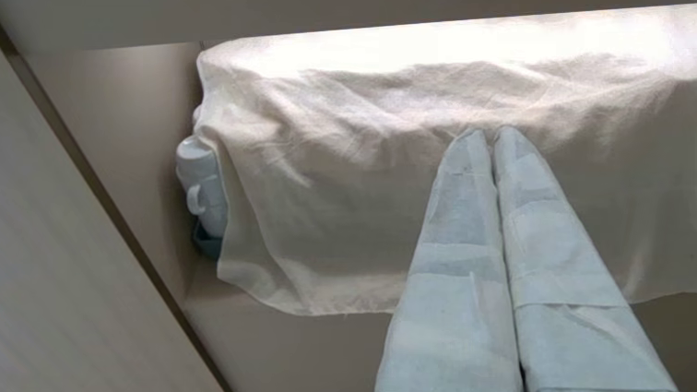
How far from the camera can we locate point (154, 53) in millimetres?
796

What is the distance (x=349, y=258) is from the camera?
818 millimetres

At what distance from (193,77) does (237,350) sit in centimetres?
39.5

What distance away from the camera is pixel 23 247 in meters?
0.74

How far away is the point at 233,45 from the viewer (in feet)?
2.83

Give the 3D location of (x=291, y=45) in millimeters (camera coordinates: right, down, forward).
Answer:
(-74, -205, 834)

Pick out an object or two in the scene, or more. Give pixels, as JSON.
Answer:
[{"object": "cloth", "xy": [475, 145]}]

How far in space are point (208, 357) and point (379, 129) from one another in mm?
423

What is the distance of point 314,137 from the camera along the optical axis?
2.549 feet

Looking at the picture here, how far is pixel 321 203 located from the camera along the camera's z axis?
0.80 m

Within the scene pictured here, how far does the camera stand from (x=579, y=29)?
30.46 inches

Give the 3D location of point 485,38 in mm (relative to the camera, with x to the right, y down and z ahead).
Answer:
(185, -213, 790)

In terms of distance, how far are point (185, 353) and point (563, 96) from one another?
62.1cm

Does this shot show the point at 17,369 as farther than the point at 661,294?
Yes

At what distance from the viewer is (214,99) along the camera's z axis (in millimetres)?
844

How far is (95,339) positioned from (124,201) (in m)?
0.26

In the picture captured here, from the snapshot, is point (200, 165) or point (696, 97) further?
point (200, 165)

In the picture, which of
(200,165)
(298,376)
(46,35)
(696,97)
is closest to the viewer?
(46,35)
